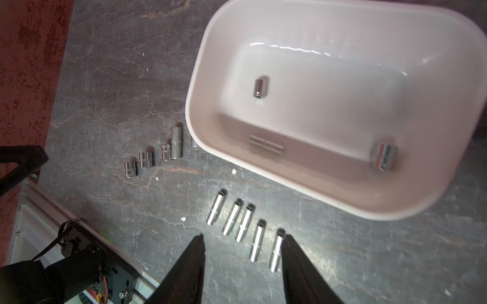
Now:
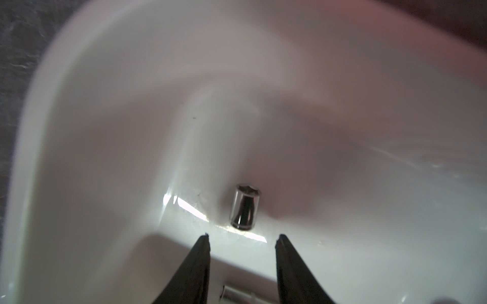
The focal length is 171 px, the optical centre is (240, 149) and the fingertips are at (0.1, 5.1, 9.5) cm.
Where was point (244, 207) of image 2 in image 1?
[259, 86]
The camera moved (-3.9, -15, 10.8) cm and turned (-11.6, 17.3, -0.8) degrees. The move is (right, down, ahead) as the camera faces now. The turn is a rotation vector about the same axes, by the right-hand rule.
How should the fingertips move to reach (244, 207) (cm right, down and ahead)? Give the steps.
Same point in image 1: (259, 86)
Lens distortion: small, but non-square pixels can throw off triangulation
Depth ~ 10.7 cm
Right of the camera ~ 0.3 cm
Down from the camera ~ 3.4 cm
From the fingertips = (right, down, depth) - fingertips = (0.3, 3.4, 10.7) - (0.1, 5.1, 9.5) = (0.2, -1.7, 1.2) cm
Would the fingertips close on that exact spot? no
